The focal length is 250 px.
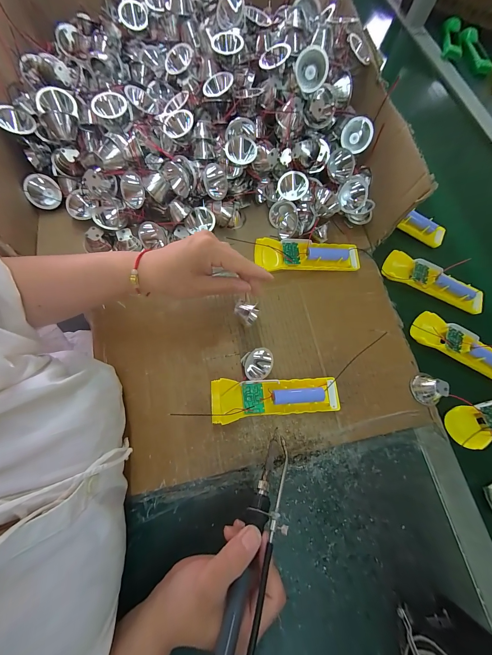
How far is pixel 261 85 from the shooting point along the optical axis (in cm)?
34.5

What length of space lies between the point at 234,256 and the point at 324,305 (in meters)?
0.19

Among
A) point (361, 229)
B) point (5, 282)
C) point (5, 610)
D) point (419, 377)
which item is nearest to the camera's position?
point (5, 610)

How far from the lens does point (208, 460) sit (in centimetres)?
30.2

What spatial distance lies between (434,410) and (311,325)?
0.617 feet

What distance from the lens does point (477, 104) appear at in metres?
0.54

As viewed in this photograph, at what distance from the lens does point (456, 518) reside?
28.3cm

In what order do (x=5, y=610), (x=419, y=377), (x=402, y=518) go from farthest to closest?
(x=419, y=377), (x=402, y=518), (x=5, y=610)

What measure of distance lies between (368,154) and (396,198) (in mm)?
85

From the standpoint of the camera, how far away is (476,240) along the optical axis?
490 mm

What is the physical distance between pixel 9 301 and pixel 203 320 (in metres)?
0.20

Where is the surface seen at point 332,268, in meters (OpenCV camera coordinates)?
(0.130, -0.089, 0.373)

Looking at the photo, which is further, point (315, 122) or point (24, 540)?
point (315, 122)

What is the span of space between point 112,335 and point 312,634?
0.40 metres

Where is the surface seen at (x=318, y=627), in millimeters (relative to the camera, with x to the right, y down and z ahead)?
(74, 305, 253)

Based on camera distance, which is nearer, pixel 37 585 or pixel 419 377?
pixel 37 585

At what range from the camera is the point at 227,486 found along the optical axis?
0.979ft

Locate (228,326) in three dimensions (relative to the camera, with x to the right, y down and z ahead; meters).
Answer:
(-0.025, -0.001, 0.353)

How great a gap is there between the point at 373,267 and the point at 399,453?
0.868ft

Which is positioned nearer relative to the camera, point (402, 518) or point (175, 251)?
point (175, 251)

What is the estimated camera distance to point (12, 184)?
1.048 ft

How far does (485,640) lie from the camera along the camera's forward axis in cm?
20.3

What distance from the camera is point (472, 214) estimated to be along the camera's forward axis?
497 mm
